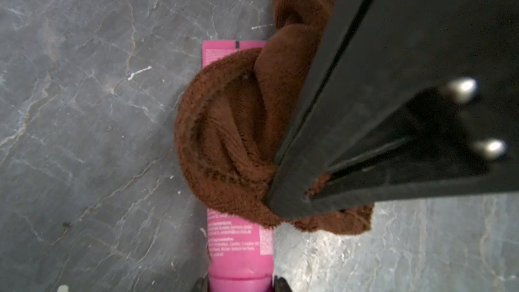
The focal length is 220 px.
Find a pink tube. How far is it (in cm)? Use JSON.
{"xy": [240, 246], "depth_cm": 8.7}
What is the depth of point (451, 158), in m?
0.07
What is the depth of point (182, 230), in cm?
11.4
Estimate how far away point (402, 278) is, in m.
0.12
